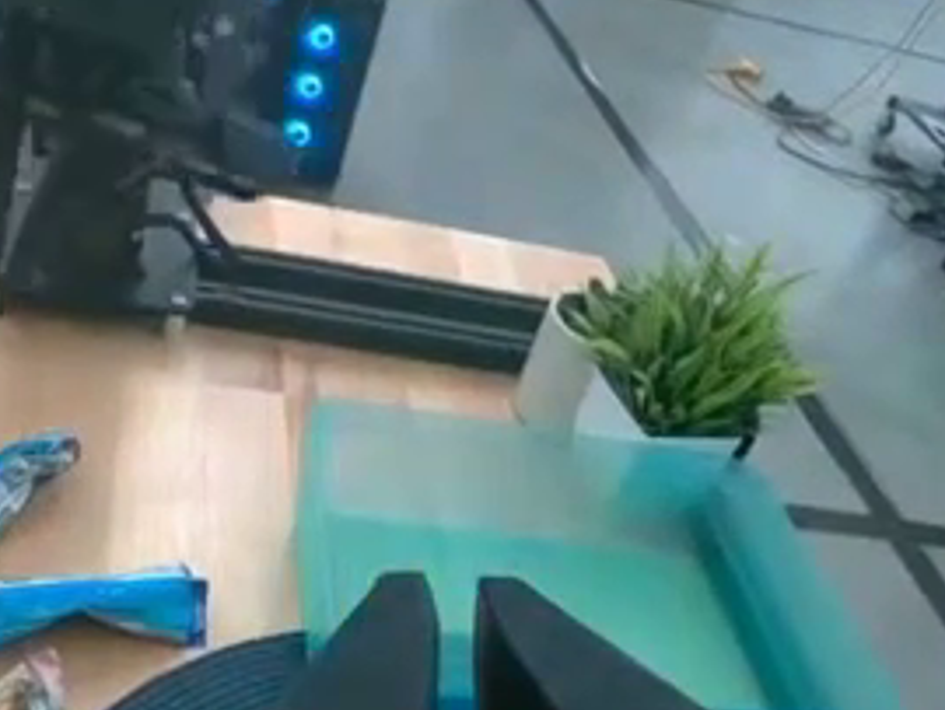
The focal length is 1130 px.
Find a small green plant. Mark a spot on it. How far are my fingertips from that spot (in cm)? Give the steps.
Where the fingertips would meet: at (447, 653), depth ≈ 10.9 cm
Small green plant: at (677, 327), depth ≈ 61.2 cm
Forward = object depth − fingertip depth = 61.2 − 10.9 = 50.3 cm
Right of the fingertips ≈ 17.4 cm
Down from the fingertips ≈ -9.2 cm
Straight-line distance = √(forward² + right² + down²) = √(50.3² + 17.4² + (-9.2)²) = 54.0 cm
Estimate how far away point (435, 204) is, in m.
3.204
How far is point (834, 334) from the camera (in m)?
3.328
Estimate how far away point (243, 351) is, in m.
0.730
